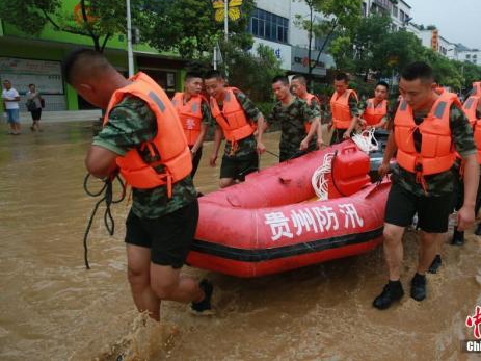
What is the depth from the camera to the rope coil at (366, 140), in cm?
440.6
